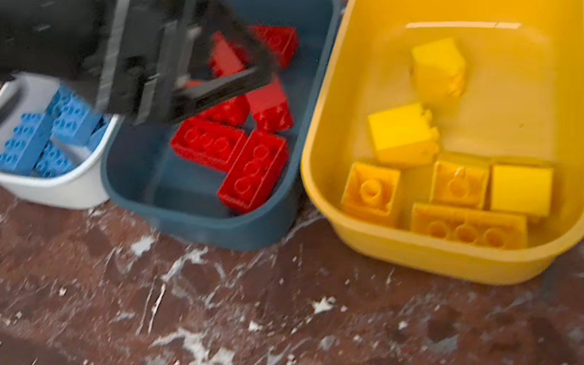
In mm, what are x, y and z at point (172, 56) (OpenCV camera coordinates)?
(-52, -51, 204)

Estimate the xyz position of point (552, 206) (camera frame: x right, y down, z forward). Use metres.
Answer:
(0.162, 0.011, 0.368)

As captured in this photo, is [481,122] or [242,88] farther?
[481,122]

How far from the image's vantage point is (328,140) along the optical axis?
384 mm

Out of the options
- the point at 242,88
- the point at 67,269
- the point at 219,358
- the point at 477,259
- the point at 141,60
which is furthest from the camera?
the point at 67,269

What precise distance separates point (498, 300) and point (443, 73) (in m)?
0.161

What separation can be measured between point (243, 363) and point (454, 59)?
26.6 cm

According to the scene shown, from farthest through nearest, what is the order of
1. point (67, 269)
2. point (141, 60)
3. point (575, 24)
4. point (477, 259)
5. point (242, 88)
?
point (67, 269) → point (575, 24) → point (477, 259) → point (242, 88) → point (141, 60)

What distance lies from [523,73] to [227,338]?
30.2 cm

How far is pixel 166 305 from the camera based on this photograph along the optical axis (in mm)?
388

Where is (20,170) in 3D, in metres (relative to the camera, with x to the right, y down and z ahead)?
(-0.261, -0.010, 0.437)

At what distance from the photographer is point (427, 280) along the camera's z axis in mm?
369

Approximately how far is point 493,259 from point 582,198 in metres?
0.061

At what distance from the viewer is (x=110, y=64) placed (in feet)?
0.639

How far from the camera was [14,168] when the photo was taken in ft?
1.417

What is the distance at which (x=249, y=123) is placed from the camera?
458mm

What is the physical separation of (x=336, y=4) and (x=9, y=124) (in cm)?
34.1

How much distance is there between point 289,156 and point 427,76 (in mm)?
126

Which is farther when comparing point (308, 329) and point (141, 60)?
point (308, 329)

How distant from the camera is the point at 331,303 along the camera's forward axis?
37.0 centimetres

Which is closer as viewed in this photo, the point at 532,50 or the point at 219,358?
the point at 219,358

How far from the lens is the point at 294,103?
0.461 metres

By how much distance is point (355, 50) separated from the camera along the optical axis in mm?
425
